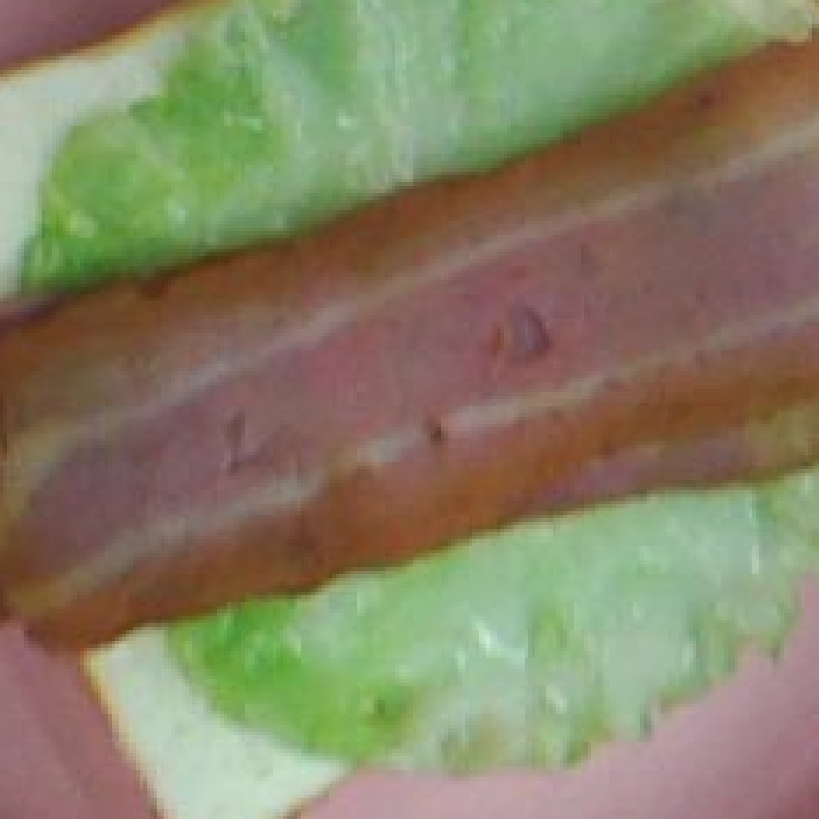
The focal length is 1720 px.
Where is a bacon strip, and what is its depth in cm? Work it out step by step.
Pixel: (344, 397)
Edge pixels: (413, 187), (528, 507)
Size in pixels = √((528 - 413)² + (507 - 187)²) = 340 px
Actual size ≈ 4.4 cm
Distance = focal length × actual size / size in pixels = 1720 × 4.4 / 340 = 22.3 cm
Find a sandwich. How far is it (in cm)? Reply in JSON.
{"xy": [421, 337], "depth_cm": 22.0}
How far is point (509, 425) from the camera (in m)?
0.223
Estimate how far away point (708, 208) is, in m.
0.226
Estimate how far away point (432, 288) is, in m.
0.221
